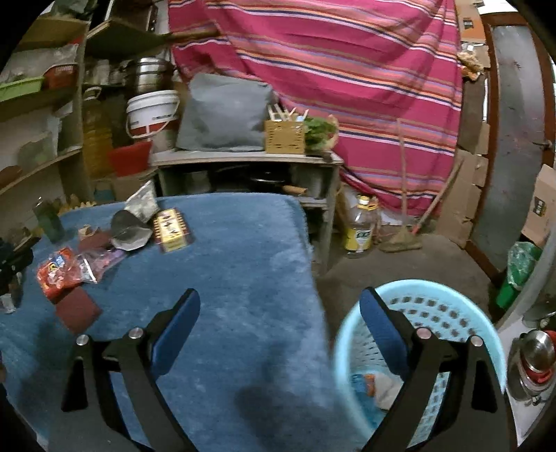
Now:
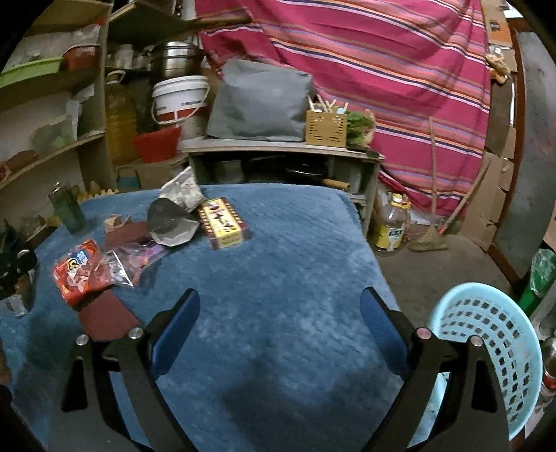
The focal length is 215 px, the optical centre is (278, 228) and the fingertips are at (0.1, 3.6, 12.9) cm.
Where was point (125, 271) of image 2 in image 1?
[92, 270]
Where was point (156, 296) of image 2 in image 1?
[113, 291]
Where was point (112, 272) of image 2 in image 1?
[81, 272]
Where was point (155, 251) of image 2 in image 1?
[116, 255]
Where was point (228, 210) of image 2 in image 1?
[176, 219]
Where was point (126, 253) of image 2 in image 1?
[93, 257]
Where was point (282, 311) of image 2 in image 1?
[203, 302]
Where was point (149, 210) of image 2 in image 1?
[112, 221]
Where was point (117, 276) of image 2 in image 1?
[85, 275]
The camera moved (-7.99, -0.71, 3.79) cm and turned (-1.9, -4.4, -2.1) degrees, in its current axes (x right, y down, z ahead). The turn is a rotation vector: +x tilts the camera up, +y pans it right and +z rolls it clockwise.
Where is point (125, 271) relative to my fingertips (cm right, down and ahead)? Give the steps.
In image 1: (92, 270)
Lens distortion: too large to triangulate
Estimated depth: about 22.0 cm
Right of the camera: about -19.6 cm
Down from the camera: about 5.5 cm
From the fingertips = (right, down, depth) - fingertips = (-19.6, 5.5, 22.0) - (0.1, 3.6, 12.9) = (-19.7, 1.9, 9.1) cm
Between the fingers? no
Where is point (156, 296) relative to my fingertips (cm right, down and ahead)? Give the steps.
In image 1: (113, 291)
Lens distortion: too large to triangulate
Estimated depth: about 21.7 cm
Right of the camera: about -14.6 cm
Down from the camera: about 8.2 cm
From the fingertips = (right, down, depth) - fingertips = (-14.6, 8.2, 21.7) - (0.1, 3.6, 12.9) = (-14.7, 4.6, 8.8) cm
Between the fingers? no
